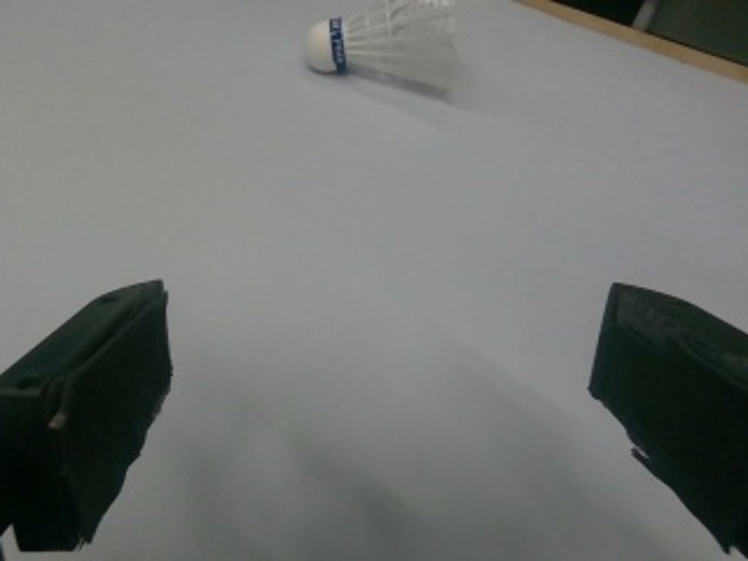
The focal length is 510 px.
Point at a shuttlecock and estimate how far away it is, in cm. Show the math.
Location: (384, 40)
Opposite edges: (305, 49), (454, 49)
Size in pixels = 454 - 305 = 149 px
True size ~ 7.8 cm
Distance from the camera = focal length * true size / size in pixels = 510 * 7.8 / 149 = 26.7 cm
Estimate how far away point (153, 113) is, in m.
0.24
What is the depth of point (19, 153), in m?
0.21
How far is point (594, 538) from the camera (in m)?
0.13
